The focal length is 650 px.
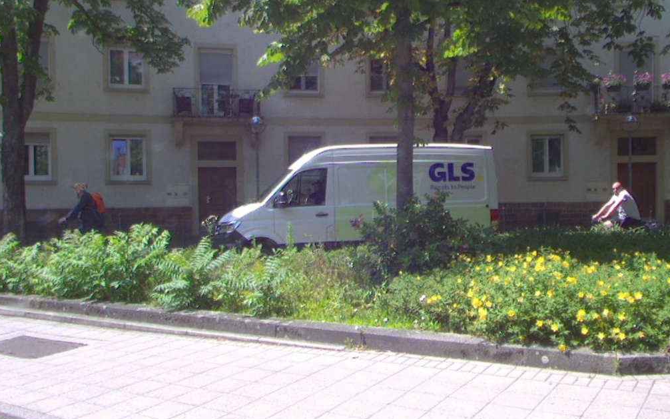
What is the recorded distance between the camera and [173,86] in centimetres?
2301

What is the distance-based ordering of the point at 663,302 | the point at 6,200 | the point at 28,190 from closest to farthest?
the point at 663,302
the point at 6,200
the point at 28,190

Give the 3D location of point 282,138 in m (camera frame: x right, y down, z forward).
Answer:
(-1.91, -2.50, 23.86)

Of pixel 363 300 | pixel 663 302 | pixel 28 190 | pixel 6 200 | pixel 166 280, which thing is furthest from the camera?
pixel 28 190

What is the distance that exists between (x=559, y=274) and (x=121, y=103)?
19.5m

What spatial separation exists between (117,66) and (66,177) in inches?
161

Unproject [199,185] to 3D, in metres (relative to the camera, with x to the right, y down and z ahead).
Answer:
(-4.83, -0.83, 23.44)

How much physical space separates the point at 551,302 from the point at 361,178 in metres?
7.95

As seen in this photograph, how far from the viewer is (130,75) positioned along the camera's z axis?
22.8 meters

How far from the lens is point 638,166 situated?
2371 cm

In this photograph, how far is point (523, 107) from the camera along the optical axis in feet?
79.0

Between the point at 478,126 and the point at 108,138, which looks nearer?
the point at 478,126

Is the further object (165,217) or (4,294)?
(165,217)

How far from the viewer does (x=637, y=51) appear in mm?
9163

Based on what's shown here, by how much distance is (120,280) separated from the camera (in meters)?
8.34

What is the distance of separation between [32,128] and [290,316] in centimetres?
1771

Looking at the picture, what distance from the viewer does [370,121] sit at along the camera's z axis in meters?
24.2

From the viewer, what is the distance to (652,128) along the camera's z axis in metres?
23.3

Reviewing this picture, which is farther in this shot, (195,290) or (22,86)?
(22,86)

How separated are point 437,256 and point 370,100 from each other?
17.5 metres

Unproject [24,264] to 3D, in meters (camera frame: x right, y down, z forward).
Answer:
(-4.48, 0.76, 9.52)

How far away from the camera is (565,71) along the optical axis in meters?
19.7

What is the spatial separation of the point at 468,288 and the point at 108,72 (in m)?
19.3
